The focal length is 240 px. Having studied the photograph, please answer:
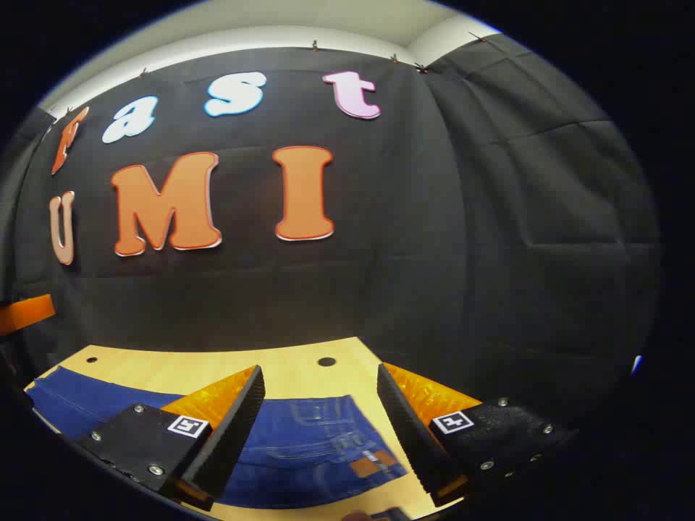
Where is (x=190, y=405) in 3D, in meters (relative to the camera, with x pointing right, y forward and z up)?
(-0.071, 0.070, -0.079)

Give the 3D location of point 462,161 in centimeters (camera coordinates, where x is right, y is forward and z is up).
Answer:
(40.2, 65.4, 37.8)

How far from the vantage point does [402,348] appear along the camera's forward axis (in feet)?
2.389

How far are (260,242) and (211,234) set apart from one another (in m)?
0.144

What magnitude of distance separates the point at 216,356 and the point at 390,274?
614 millimetres

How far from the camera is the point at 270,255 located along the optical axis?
612 millimetres

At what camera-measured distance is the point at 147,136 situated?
0.417 metres

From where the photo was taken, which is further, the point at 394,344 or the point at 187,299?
the point at 394,344

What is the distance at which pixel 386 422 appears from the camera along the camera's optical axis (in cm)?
30.0

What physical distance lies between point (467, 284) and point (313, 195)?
1.824 feet

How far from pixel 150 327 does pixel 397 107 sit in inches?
49.18

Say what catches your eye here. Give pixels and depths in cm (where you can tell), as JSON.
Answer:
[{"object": "table", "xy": [197, 372], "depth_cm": 44.1}, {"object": "jeans", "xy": [299, 449]}]

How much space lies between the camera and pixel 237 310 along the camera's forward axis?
1.932 ft

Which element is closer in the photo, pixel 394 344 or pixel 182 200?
pixel 182 200

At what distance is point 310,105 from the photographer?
0.618 meters

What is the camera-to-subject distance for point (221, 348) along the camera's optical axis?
0.578 m

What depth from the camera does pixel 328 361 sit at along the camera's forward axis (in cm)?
55.6
